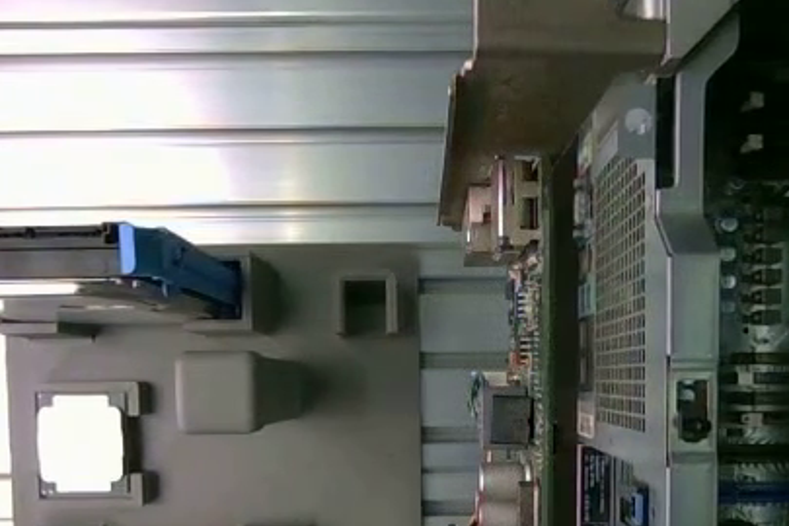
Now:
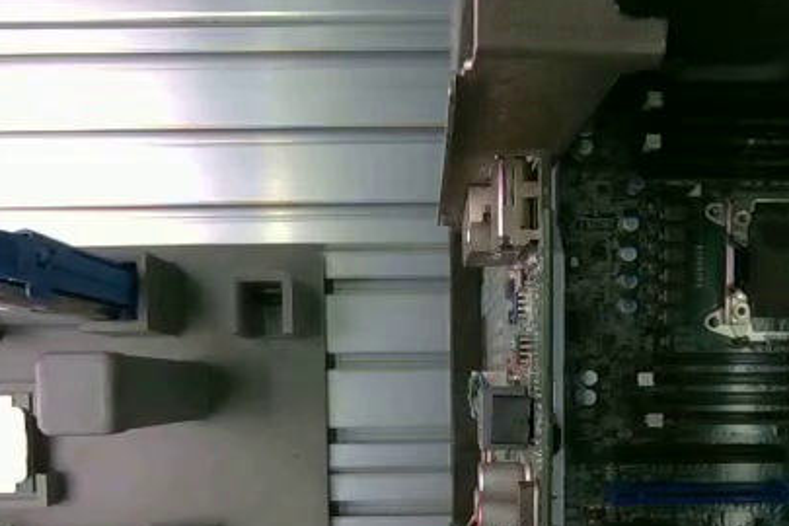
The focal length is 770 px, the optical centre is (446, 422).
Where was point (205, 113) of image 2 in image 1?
[299, 113]
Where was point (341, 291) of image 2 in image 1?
[433, 290]
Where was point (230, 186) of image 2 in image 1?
[324, 185]
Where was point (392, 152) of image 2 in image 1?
hidden
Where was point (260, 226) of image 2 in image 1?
[353, 226]
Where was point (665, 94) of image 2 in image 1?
[766, 95]
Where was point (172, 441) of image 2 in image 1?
[265, 440]
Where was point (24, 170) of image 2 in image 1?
[117, 169]
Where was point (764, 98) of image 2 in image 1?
out of view
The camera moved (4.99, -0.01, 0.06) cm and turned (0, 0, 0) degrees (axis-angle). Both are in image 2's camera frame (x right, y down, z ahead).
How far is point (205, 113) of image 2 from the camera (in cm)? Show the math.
In image 1: (299, 113)
Lens distortion: small
Without the rotation = (299, 113) rotated by (0, 0, 0) degrees = (299, 113)
Disparity in x = 299 - 205 = 94 px
Pixels from centre = 299 - 446 = -147 px
Depth = (focal length × move right - pixels from centre × move ahead) / disparity = (770 × 4.99 - (-147) × 0.06) / 94 = (3842.3 - (-8.82)) / 94 = 3851.12 / 94 = 41.0 cm
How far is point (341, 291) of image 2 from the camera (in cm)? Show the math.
In image 1: (433, 290)
Lens distortion: small
Without the rotation = (433, 290) rotated by (0, 0, 0) degrees = (433, 290)
Disparity in x = 433 - 341 = 92 px
Pixels from centre = 433 - 446 = -13 px
Depth = (focal length × move right - pixels from centre × move ahead) / disparity = (770 × 4.99 - (-13) × 0.06) / 92 = (3842.3 - (-0.78)) / 92 = 3843.08 / 92 = 41.8 cm
